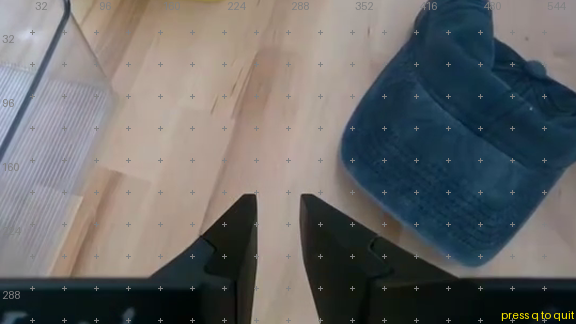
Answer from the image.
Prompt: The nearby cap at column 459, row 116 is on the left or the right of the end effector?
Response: Right.

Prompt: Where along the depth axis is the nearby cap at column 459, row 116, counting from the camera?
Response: 22.8 cm.

